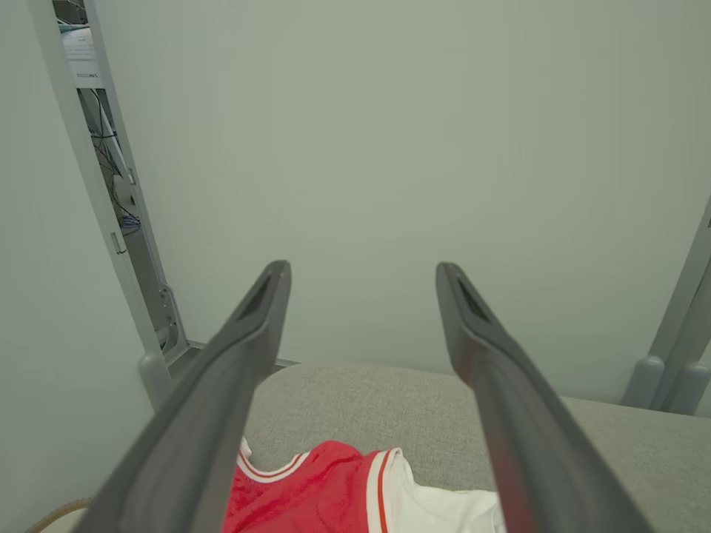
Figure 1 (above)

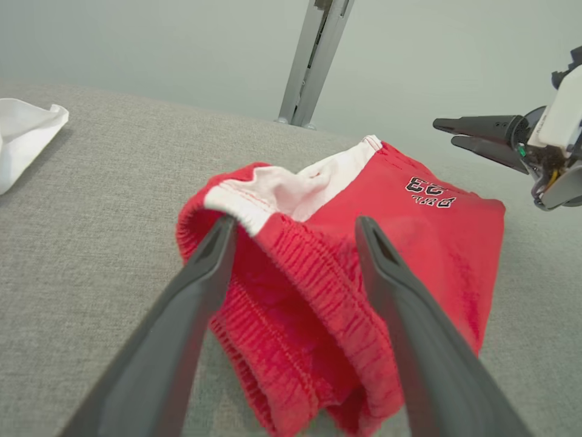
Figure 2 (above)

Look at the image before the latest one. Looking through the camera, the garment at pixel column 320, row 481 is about 27 centimetres away.
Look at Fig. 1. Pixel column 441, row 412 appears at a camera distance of 35 centimetres.
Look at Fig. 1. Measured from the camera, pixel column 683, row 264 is 52 centimetres away.
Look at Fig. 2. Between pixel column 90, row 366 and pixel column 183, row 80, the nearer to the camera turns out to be pixel column 90, row 366.
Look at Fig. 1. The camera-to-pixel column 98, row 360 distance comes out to 53 centimetres.
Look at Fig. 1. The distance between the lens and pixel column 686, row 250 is 51 centimetres.
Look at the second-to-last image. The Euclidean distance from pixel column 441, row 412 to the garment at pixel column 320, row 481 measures 14 centimetres.
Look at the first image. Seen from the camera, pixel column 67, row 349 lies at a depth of 48 centimetres.
